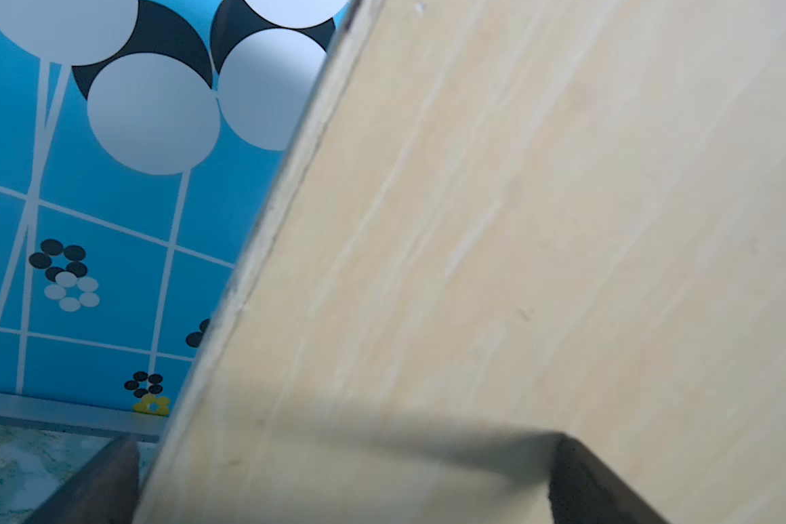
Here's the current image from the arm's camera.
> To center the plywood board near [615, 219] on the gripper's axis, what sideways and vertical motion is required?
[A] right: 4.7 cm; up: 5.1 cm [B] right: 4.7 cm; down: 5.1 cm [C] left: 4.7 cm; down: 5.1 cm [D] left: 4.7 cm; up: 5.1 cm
[A]
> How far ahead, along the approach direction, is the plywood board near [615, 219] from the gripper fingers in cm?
0.5 cm.
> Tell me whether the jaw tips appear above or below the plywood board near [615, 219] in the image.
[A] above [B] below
[B]
